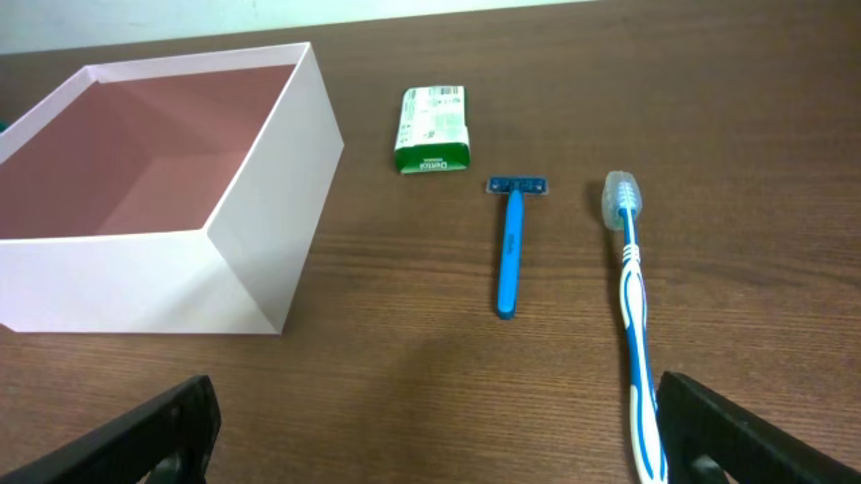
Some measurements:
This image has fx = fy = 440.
Input: I need to center on the blue razor near (515, 186). Shift left or right? Reply in plain English.
Output: From what I can see, right.
Input: If the end effector travels 0.31 m straight along where it's pointed, does it stop short of the toothbrush near (623, 202)? Reply YES or NO.
Output: NO.
Input: distance from fingertips to the box near (168, 162)? Reply in plain English.
Output: 0.410 m in a straight line.
Input: how far ahead of the gripper tips is the blue razor near (515, 186) along its axis
Reply in plain English.
Output: Approx. 0.227 m.
